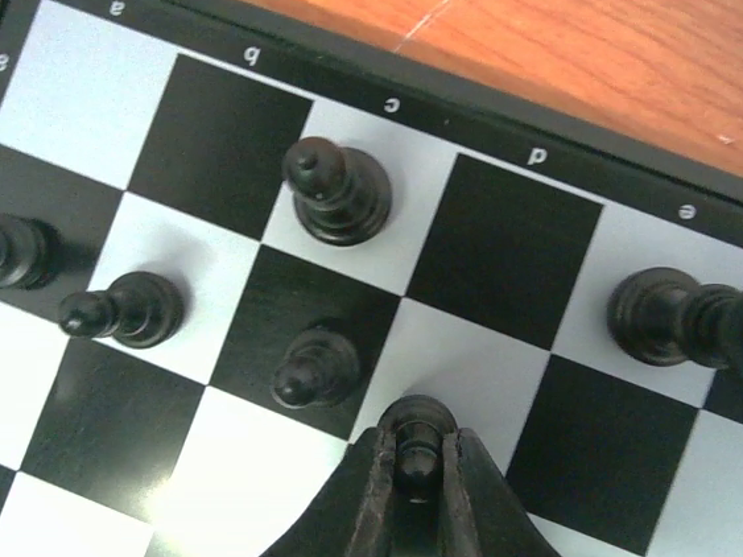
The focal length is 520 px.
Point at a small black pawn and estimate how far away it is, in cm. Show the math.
Location: (140, 312)
Edge pixels: (60, 310), (182, 310)
Size in the image = 182 - 60 = 122 px
Physical size ≈ 2.3 cm
Distance = focal length · physical size / size in the image = 520 · 2.3 / 122 = 9.8 cm
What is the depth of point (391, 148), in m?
0.106
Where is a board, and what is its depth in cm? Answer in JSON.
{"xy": [155, 98], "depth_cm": 10.9}
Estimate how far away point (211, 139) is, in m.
0.108
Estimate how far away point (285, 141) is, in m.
0.107
